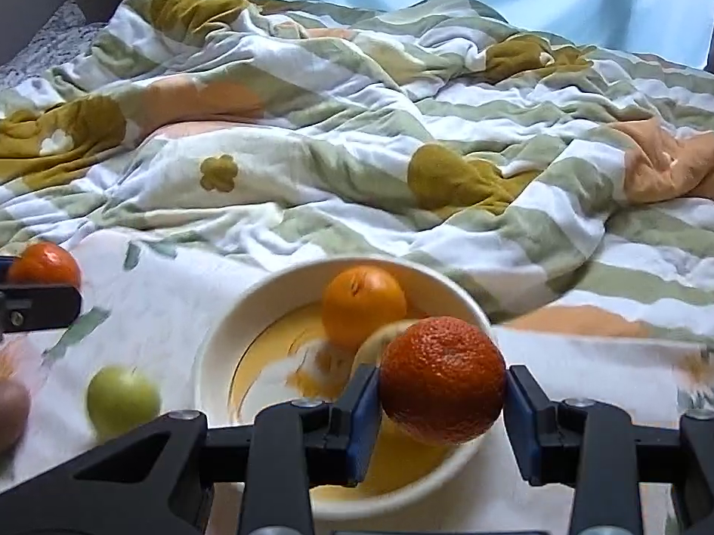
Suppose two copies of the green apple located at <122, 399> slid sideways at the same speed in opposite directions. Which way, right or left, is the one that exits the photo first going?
left

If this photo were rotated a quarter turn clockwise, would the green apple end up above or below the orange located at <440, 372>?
above

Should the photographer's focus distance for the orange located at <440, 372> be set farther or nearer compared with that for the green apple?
nearer

